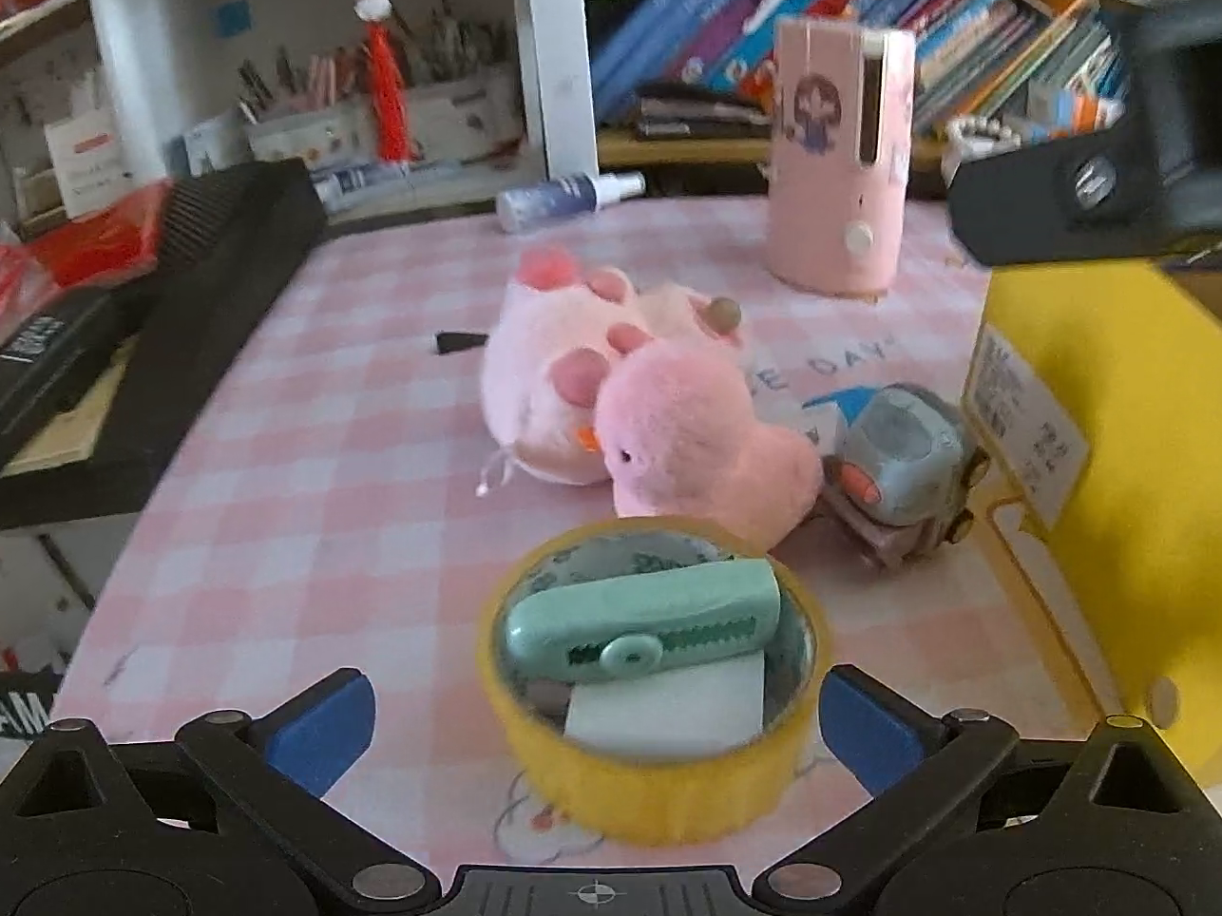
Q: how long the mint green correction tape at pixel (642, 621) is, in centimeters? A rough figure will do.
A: 7 centimeters
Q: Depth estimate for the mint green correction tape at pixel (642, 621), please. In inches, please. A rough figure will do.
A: 7 inches
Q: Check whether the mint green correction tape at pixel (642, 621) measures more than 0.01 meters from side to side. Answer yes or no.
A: Yes
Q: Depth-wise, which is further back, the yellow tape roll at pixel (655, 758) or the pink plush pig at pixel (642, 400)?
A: The pink plush pig
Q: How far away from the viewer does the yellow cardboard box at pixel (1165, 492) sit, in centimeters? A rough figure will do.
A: 17 centimeters
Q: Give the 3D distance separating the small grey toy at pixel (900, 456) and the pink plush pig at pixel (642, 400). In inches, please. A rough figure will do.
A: 3 inches
